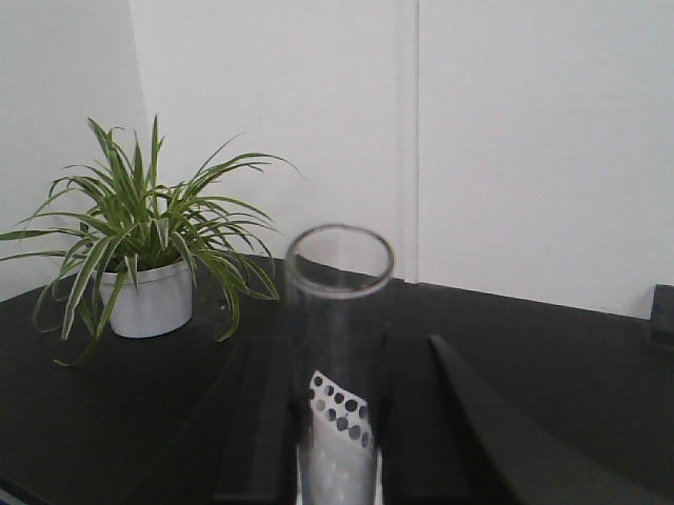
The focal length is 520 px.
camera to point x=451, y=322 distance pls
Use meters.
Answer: 0.920 m
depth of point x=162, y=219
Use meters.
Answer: 0.842 m
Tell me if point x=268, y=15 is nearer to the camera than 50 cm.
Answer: no
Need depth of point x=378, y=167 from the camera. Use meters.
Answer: 1.069 m
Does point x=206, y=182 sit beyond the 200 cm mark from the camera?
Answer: no
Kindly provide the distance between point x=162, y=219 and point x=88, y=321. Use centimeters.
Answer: 26.4 cm
